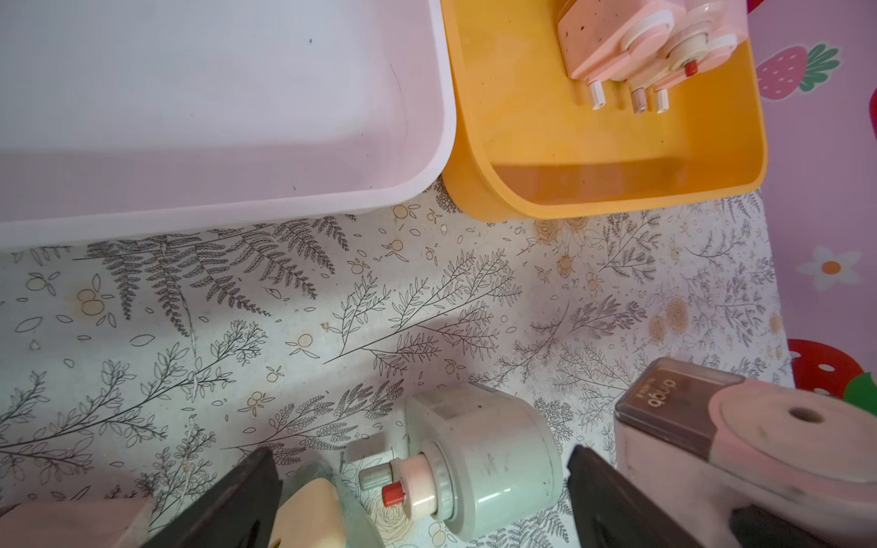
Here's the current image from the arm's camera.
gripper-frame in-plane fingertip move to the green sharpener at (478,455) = 2 cm to the right, 5 cm down
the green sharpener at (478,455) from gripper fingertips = 6 cm
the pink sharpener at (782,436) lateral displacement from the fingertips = 14 cm to the right
